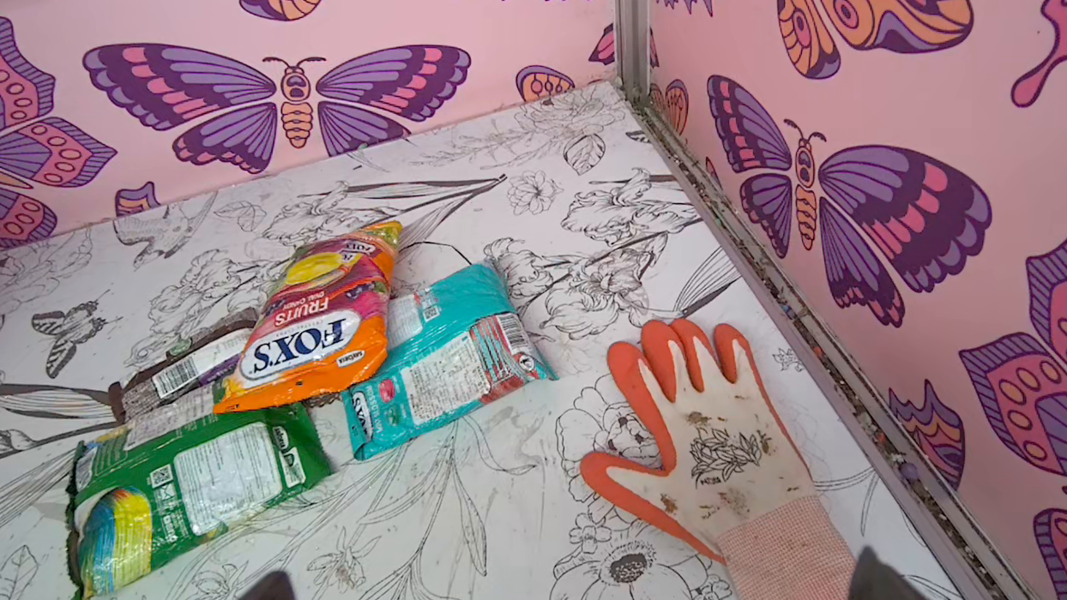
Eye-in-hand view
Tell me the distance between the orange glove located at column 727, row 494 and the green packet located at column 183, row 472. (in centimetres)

36.3

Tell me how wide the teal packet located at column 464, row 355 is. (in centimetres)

13.8

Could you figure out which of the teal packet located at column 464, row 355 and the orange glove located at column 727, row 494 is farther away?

teal packet

